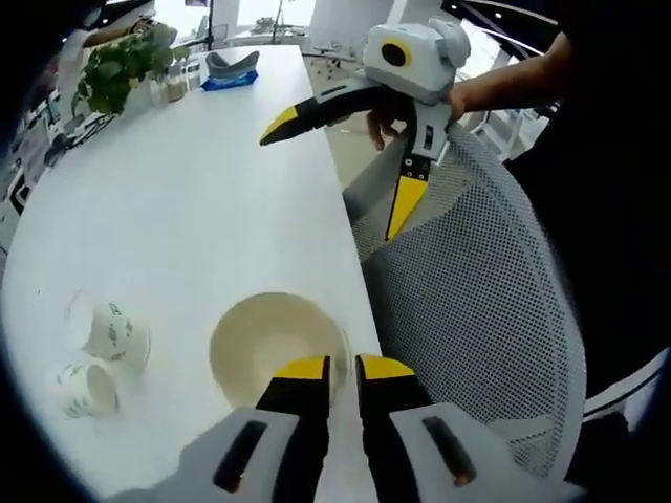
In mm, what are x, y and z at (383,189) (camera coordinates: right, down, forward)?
(57, -82, 282)

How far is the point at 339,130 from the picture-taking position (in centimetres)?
204.4

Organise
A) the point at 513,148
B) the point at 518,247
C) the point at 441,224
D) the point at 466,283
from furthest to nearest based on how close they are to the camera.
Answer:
the point at 513,148, the point at 441,224, the point at 466,283, the point at 518,247

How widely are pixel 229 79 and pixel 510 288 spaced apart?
792mm

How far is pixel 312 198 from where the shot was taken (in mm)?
297

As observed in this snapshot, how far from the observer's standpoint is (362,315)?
229 millimetres

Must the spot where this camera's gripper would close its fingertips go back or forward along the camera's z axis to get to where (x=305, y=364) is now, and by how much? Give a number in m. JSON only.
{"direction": "back", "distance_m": 0.030}

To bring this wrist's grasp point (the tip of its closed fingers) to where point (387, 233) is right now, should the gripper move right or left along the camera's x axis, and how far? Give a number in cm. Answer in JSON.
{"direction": "right", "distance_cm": 3.6}

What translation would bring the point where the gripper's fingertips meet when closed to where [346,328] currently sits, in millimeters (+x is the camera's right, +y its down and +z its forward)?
(9, 29, 94)

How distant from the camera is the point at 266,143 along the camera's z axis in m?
0.20

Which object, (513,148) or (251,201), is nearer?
(251,201)

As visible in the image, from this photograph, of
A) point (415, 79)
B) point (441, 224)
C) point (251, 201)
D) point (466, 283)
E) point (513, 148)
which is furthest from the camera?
point (513, 148)

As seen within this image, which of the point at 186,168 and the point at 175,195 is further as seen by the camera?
the point at 186,168

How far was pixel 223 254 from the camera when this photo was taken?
0.750 ft

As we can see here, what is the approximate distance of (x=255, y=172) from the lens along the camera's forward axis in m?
0.30

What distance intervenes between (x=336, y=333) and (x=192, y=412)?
0.596 feet

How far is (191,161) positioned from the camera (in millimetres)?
291

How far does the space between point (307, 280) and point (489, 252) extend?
193 mm

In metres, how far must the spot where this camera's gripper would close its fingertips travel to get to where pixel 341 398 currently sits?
0.11

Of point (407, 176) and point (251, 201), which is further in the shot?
point (251, 201)

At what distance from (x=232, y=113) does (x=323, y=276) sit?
1.416 ft

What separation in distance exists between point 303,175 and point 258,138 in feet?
0.44

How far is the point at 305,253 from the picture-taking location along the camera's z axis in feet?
0.83

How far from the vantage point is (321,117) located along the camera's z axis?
7.54 inches

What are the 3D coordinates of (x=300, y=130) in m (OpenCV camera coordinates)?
(-0.040, -0.121, 0.198)

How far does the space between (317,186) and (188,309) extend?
23.6 cm

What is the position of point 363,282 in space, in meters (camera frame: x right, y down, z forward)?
(0.027, 0.036, 0.250)
